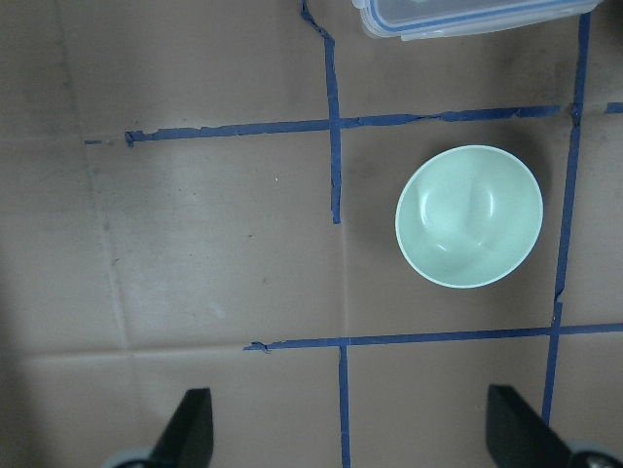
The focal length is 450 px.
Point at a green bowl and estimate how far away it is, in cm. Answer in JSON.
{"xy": [469, 215], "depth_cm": 46.6}
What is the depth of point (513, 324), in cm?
50.3
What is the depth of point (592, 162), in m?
0.45
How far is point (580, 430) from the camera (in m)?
0.54
